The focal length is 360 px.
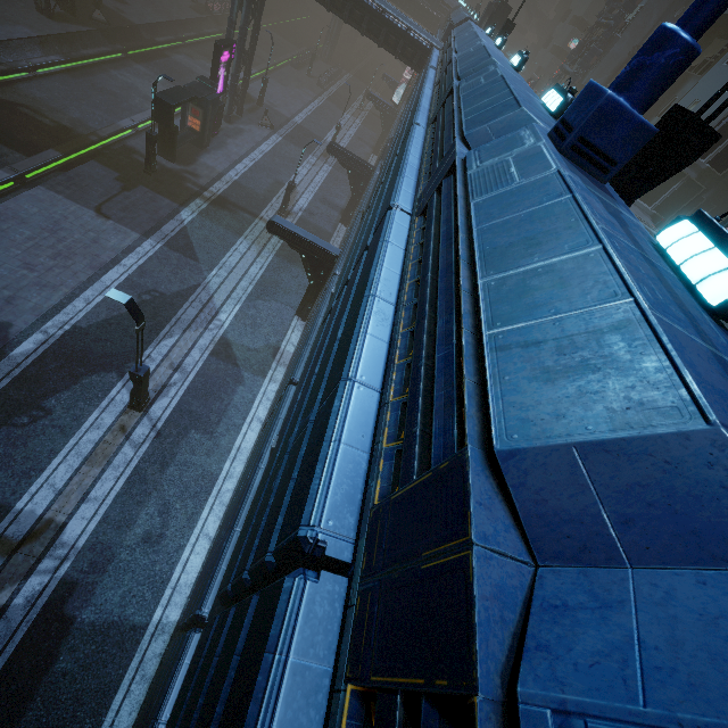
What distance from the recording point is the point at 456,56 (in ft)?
42.6

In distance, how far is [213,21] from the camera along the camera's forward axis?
145 feet

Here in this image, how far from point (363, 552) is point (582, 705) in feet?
5.23

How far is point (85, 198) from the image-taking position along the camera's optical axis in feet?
62.1

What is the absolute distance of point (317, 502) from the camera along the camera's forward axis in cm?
283

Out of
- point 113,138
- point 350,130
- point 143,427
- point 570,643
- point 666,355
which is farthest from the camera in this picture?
point 350,130

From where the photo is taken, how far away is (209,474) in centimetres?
1391

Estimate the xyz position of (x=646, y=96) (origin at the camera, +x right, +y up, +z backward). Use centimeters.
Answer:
(309, 293, -398)

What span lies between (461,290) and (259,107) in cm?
4151

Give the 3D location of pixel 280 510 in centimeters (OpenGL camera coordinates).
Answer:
(-85, -148, -369)

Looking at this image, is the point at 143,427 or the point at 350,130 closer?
the point at 143,427

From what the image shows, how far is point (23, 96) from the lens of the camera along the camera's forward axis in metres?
22.8

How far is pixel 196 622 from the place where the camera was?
7.12 metres

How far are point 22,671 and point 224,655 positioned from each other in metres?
11.0

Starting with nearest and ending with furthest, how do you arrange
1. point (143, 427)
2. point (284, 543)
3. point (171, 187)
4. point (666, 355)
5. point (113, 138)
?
point (666, 355)
point (284, 543)
point (143, 427)
point (171, 187)
point (113, 138)

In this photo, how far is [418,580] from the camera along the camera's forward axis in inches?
73.7

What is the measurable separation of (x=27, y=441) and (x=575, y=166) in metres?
16.3

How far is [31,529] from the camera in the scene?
10.8 meters

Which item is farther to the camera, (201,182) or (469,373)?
(201,182)

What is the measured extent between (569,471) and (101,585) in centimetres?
1397

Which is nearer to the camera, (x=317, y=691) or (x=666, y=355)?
(x=666, y=355)

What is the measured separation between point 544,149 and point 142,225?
70.2 ft

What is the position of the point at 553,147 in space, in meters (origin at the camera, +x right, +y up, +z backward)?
(2.30, 2.63, -4.43)
